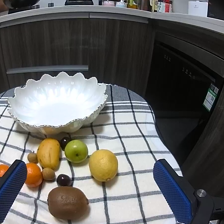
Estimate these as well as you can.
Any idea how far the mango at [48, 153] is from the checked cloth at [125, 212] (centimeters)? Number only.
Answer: 18.5
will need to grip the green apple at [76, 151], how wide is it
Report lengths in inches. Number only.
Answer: 1.9
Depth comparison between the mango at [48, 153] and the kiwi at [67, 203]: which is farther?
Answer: mango
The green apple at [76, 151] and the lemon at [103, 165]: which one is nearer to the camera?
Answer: lemon
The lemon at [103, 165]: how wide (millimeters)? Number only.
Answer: 52
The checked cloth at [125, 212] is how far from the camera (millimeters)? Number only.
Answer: 219
